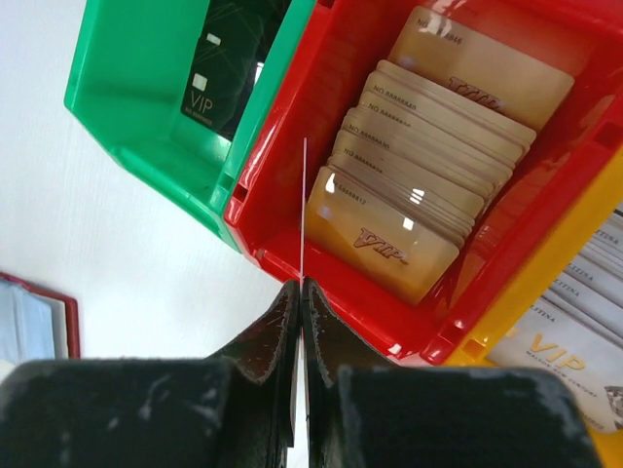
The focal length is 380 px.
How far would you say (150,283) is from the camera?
326mm

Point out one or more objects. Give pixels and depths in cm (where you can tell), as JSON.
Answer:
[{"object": "red bin", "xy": [293, 264], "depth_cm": 22.1}, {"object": "thin credit card", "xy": [304, 209]}]

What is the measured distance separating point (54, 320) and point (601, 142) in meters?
0.448

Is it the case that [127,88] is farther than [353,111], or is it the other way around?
[127,88]

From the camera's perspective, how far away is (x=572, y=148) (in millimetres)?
134

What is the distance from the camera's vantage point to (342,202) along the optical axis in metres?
0.219

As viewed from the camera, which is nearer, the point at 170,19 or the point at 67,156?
the point at 170,19

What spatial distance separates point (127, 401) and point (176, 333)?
1.049 ft

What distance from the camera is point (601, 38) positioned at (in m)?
0.132

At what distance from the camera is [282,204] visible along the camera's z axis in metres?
0.213

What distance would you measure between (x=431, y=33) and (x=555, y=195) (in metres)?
0.107

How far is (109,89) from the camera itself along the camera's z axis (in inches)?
8.78

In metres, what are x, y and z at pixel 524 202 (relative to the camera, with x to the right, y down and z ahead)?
(0.084, -0.014, 0.149)

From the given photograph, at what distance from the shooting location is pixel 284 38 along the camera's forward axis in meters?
0.158

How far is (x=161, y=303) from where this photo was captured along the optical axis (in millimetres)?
327

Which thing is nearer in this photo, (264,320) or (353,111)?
(264,320)

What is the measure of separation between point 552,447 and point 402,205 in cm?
18.3

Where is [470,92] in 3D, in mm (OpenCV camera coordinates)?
(79, -72, 189)
